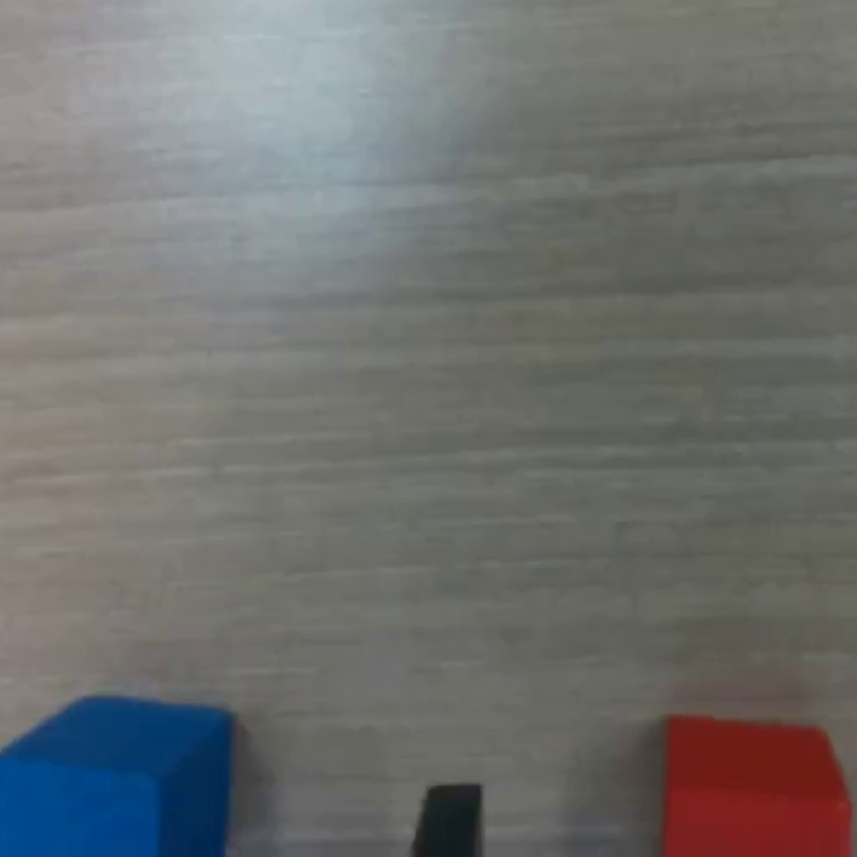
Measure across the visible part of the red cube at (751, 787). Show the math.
True size ≈ 2.4 cm
Endpoints: (668, 787), (843, 787)
Size in the image = 843 − 668 = 175 px
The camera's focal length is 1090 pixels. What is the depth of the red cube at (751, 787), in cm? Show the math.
Depth = focal length × true size / size in the image = 1090 × 2.4 / 175 = 14.9 cm
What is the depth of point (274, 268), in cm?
17.0
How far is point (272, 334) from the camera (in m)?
0.172
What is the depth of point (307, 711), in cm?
17.9
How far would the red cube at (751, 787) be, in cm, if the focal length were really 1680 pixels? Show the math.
Depth = focal length × true size / size in the image = 1680 × 2.4 / 175 = 23.0 cm
